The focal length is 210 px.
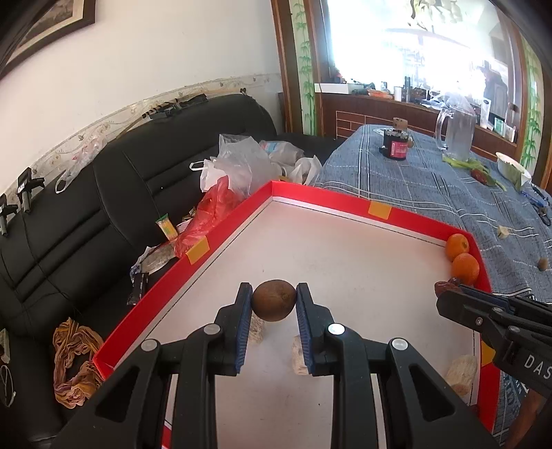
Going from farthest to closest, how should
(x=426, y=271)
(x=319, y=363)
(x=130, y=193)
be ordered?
(x=130, y=193) > (x=426, y=271) > (x=319, y=363)

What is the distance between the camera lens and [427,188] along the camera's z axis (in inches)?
11.28

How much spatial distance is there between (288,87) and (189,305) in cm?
146.9

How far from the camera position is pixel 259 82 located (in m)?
1.26

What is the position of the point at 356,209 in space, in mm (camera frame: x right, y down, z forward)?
(92, -27, 225)

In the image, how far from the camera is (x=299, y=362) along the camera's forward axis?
0.10 metres

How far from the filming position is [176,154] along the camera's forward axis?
812 mm

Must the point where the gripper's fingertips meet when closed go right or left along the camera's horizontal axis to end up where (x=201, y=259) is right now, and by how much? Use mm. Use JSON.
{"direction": "left", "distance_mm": 61}

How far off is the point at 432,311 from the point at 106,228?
926 millimetres

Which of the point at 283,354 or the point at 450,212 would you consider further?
the point at 450,212

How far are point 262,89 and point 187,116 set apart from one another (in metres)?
0.75

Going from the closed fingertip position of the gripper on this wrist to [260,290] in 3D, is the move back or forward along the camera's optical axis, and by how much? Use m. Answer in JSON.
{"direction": "back", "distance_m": 0.021}

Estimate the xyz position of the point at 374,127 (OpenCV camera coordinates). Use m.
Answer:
(0.315, -0.333, 0.556)

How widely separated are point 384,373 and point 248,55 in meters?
1.67

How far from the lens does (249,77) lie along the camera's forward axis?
1.19 m

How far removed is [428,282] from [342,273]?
0.285 ft

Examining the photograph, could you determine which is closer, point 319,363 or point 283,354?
point 319,363

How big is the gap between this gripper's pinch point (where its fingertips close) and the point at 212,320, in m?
0.05

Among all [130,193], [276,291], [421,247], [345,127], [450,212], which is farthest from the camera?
[345,127]

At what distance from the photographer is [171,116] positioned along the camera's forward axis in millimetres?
803

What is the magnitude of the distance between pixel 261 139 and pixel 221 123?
271 mm

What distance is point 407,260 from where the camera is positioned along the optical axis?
178 mm

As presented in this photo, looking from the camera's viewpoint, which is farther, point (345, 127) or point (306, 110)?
point (306, 110)

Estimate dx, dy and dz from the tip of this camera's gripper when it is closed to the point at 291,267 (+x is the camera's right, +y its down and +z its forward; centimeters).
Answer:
(1.5, -0.6, 5.1)

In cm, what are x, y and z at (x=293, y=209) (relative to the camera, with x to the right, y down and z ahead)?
(2.3, -2.9, 24.8)

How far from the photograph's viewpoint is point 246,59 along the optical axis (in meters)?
1.10

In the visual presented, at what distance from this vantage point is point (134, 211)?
0.70 metres
